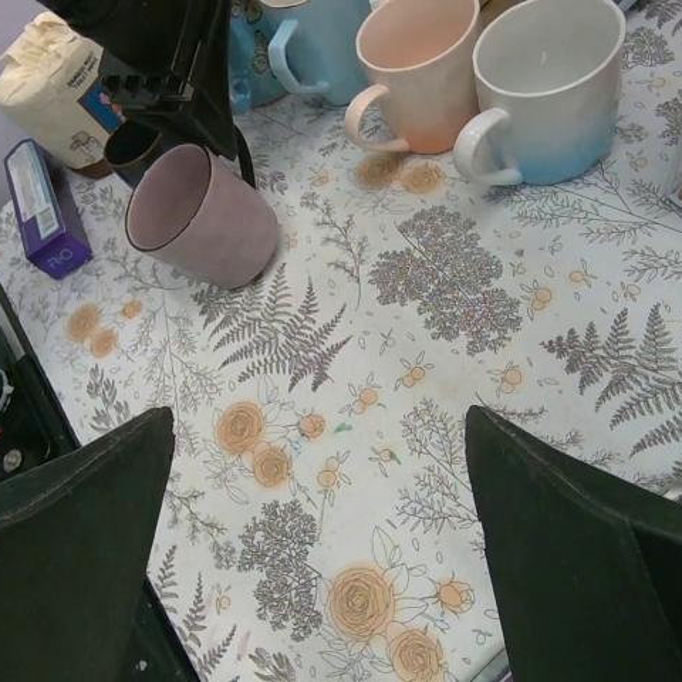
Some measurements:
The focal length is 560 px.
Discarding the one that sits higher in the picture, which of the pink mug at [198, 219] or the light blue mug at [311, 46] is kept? The pink mug
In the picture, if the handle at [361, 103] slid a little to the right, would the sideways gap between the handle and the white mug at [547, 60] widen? No
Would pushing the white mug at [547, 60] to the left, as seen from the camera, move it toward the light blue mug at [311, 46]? Yes
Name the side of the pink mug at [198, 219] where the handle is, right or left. Right
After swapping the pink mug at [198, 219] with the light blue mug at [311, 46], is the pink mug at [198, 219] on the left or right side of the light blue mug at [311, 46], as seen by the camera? Right
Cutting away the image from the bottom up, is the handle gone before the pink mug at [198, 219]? No
